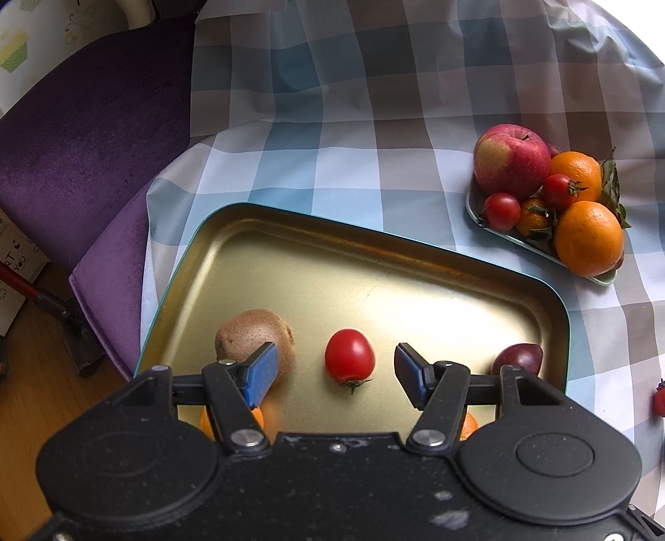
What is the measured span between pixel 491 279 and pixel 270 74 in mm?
334

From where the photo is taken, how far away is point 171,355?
0.735 feet

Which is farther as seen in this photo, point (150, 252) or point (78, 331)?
point (78, 331)

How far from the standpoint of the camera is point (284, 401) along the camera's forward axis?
0.692 feet

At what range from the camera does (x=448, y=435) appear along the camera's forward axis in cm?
6.0

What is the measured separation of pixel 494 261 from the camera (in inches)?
10.10

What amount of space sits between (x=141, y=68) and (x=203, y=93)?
9.5 centimetres

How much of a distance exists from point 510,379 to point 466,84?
36.1 cm

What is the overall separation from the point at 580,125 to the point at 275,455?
44.0 centimetres

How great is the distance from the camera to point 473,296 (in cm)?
23.8

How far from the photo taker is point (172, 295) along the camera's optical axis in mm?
222

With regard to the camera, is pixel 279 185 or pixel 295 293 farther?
pixel 279 185

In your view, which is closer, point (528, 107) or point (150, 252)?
point (150, 252)

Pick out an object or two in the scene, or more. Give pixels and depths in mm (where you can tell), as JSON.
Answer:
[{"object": "gold tin tray", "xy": [315, 258], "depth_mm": 256}, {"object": "cherry tomato", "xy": [349, 355], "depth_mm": 198}, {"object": "apple", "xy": [509, 160], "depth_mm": 225}, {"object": "kiwi", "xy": [253, 337]}, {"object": "purple chair", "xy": [83, 166], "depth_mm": 249}]

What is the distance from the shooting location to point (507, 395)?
0.07 m

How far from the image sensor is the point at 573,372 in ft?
0.67

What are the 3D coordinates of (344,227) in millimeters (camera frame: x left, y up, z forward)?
(-4, 35, 239)

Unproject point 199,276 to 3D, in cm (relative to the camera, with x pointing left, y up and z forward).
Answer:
(12.1, -0.2, 24.8)
